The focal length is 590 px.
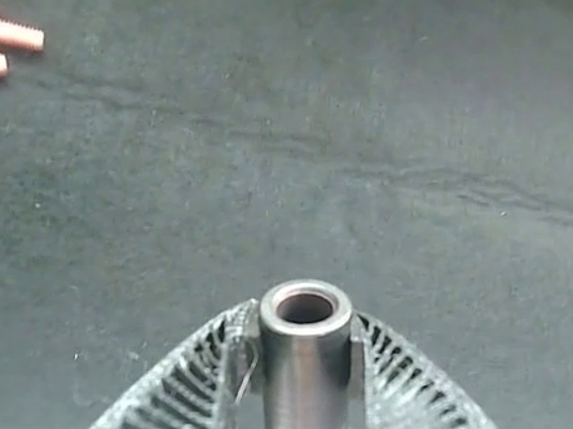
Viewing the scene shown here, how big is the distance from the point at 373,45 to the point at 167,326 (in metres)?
0.194

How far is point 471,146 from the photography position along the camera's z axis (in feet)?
1.102

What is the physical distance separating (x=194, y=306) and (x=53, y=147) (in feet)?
0.303

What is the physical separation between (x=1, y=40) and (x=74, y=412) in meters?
0.166

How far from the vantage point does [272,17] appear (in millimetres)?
320

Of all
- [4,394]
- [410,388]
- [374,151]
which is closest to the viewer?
[410,388]

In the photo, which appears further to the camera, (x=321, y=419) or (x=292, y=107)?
(x=292, y=107)

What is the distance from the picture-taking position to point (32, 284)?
0.243 meters

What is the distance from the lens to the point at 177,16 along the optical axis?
302 millimetres

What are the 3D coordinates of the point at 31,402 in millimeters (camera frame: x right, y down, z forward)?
(-97, 72, 230)

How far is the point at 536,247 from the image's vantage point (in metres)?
0.326

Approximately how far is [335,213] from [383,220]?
0.027 m

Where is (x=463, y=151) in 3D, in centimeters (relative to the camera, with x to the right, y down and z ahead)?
(10.2, -3.6, 33.3)

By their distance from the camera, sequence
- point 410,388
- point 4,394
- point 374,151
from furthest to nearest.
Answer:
point 374,151
point 4,394
point 410,388

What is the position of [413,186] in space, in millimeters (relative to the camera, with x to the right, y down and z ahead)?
(69, -15, 315)

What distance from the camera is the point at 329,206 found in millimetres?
296

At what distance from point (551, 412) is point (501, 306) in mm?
59

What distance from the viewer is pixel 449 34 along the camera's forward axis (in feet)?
1.172

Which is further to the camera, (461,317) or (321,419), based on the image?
(461,317)

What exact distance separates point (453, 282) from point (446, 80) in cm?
12.2

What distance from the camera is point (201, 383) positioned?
0.104 m

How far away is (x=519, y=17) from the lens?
14.98 inches
